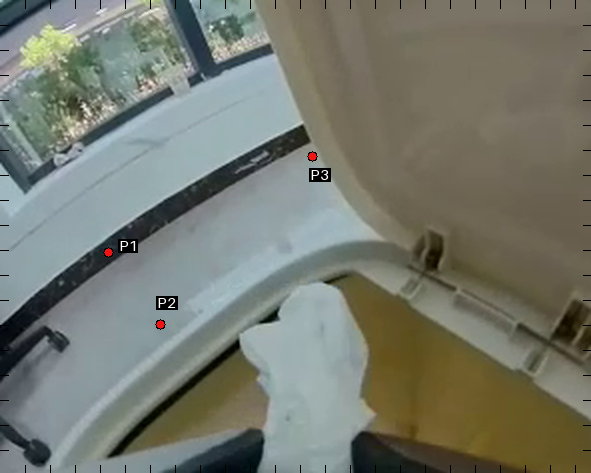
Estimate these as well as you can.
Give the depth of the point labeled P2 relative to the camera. 78.8 centimeters
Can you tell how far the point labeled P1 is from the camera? 109.8 centimeters
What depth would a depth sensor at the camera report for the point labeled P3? 125.7 centimeters
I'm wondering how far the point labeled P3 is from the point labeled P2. 86.8 centimeters
